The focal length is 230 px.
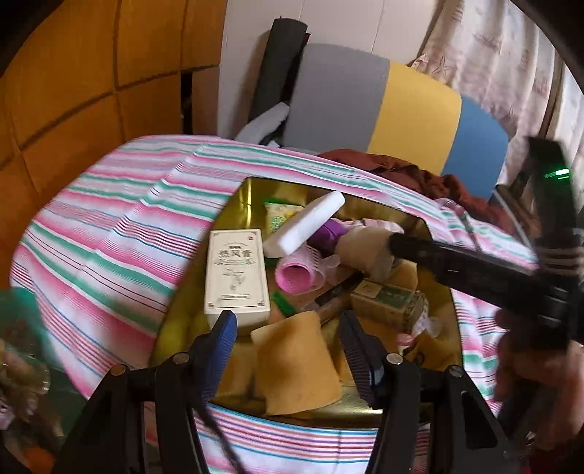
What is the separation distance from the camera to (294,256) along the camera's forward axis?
0.671ft

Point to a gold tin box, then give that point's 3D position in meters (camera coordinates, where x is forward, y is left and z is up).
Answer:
(234, 208), at (0.277, 0.067, 0.059)

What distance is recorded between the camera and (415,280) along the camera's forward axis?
215mm

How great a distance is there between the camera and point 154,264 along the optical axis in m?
0.244

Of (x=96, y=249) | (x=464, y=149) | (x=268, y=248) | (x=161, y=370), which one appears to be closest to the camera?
(x=161, y=370)

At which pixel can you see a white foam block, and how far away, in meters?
(305, 228), 0.213 meters

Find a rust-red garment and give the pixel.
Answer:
[420, 175]

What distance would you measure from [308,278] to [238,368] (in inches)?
4.22

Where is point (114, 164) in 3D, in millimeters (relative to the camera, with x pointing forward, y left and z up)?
(386, 410, 215)

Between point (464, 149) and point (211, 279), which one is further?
point (464, 149)

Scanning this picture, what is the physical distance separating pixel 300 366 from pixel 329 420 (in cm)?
8.0

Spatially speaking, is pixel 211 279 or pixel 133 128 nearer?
pixel 211 279

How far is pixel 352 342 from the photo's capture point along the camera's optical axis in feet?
0.300

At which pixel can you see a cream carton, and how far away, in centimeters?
(236,272), 19.0 centimeters

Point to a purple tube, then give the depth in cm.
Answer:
(329, 233), 25.7 cm

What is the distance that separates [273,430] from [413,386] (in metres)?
0.152

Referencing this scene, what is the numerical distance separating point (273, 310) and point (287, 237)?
0.072 meters

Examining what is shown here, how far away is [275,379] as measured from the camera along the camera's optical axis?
14.1 centimetres

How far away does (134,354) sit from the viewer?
171 millimetres

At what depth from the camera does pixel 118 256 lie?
0.240 meters

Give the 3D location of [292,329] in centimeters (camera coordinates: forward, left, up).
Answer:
(15.3, -0.4, -5.3)

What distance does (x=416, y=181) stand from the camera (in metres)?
0.640

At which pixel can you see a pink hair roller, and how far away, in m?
[301,272], 0.211 m
